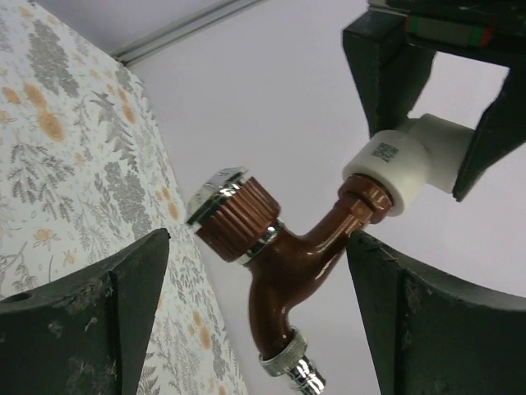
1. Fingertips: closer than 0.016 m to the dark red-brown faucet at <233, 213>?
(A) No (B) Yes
A
